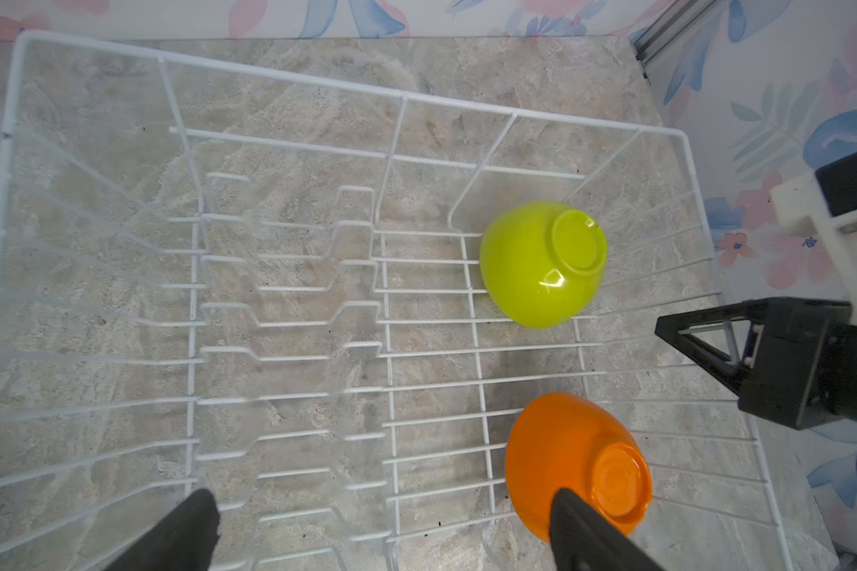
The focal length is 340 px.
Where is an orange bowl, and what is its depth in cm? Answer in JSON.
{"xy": [570, 452], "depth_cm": 24.5}
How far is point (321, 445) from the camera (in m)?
0.280
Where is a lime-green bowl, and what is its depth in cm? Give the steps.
Pixel: (538, 267)
Endpoints: (511, 210), (579, 312)
Apparent size = √((579 - 511)² + (312 - 210)²) = 123 px
Actual size ≈ 9.5 cm
Distance from the camera = focal length · actual size / apparent size = 340 · 9.5 / 123 = 26.3 cm
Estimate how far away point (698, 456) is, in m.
0.390
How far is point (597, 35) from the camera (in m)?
0.495
